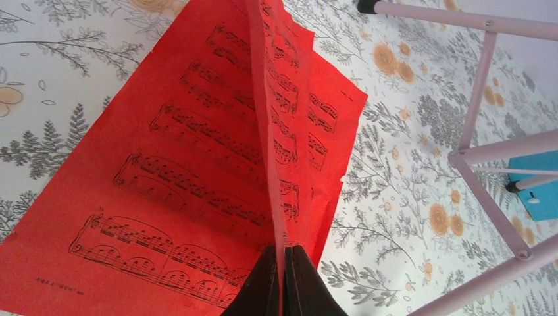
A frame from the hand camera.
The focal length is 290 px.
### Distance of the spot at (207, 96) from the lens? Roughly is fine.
0.23 meters

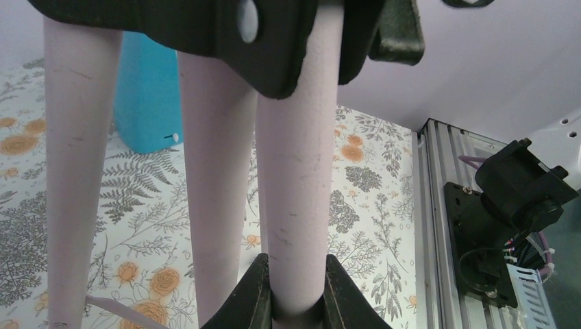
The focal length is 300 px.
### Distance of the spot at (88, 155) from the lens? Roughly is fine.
0.07 meters

